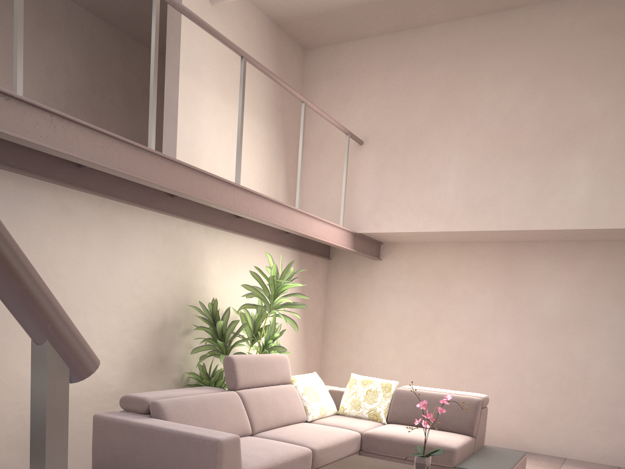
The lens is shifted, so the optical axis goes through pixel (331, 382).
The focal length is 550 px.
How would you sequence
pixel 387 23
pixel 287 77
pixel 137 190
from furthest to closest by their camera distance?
1. pixel 287 77
2. pixel 387 23
3. pixel 137 190

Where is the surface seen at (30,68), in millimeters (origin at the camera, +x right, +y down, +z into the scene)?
(-2857, -2988, 5261)

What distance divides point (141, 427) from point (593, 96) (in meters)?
4.72

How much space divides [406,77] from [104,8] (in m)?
3.15

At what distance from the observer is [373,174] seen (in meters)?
5.92

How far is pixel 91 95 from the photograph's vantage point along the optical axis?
19.2 feet

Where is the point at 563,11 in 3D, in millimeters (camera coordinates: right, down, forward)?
(2083, -3325, 4960)

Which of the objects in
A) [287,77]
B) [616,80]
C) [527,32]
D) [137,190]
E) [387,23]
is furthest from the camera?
[287,77]

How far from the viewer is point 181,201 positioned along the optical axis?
4674 mm

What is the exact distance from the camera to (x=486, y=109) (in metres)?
5.33

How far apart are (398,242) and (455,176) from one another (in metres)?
1.19

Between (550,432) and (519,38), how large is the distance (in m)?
3.85

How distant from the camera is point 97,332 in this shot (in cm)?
410

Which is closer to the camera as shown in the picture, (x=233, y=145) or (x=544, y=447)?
(x=233, y=145)

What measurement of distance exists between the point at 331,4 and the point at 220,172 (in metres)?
1.94

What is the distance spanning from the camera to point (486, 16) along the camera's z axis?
5.27 metres

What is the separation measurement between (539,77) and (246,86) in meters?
2.76

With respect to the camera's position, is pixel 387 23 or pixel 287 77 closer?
pixel 387 23

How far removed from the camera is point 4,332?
11.5 ft

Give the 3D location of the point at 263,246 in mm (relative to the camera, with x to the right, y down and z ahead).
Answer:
(-704, -1422, 5787)

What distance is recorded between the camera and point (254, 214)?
14.6 feet

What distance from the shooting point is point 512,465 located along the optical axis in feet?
14.2

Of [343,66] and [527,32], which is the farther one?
[343,66]
